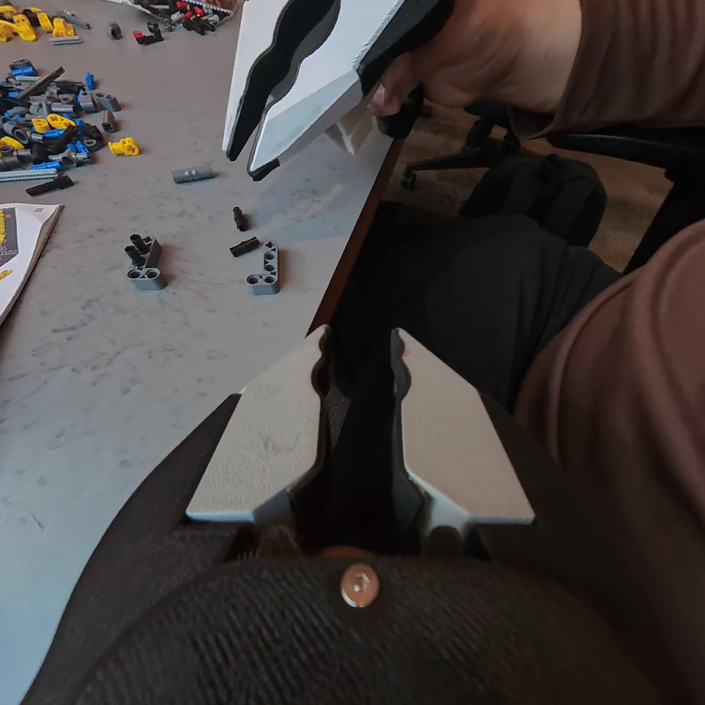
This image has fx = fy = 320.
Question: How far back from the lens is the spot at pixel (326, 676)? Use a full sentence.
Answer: Relative to the camera, the spot at pixel (326, 676) sits at a depth of 4.0 centimetres.

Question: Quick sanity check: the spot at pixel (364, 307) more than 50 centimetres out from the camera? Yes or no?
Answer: no

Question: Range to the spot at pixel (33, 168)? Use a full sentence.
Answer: Looking through the camera, the spot at pixel (33, 168) is about 20.6 centimetres away.

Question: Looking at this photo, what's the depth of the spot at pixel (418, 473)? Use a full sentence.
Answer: The spot at pixel (418, 473) is at a depth of 7.0 centimetres.

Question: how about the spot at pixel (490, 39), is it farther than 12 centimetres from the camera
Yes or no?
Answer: yes

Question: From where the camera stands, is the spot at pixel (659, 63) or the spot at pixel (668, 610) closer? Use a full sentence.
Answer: In the depth comparison of the spot at pixel (659, 63) and the spot at pixel (668, 610), the closer one is the spot at pixel (668, 610).

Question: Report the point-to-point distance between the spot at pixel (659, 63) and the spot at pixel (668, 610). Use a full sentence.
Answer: Measured in 3D, the distance from the spot at pixel (659, 63) to the spot at pixel (668, 610) is 30.8 centimetres.

